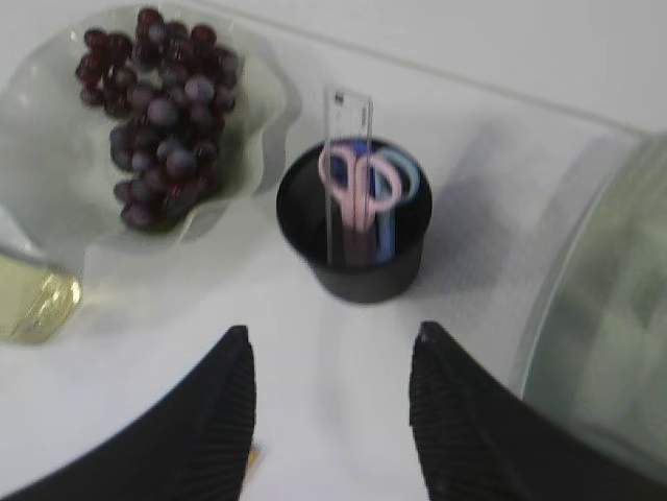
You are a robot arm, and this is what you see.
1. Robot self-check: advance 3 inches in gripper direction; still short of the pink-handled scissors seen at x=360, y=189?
Yes.
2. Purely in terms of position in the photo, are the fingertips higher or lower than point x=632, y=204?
Lower.
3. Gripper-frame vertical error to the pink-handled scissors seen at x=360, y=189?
2.3 centimetres down.
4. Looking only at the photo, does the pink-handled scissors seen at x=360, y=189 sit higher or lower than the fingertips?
Higher.
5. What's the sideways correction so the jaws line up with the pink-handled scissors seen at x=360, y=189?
2.0 centimetres right.
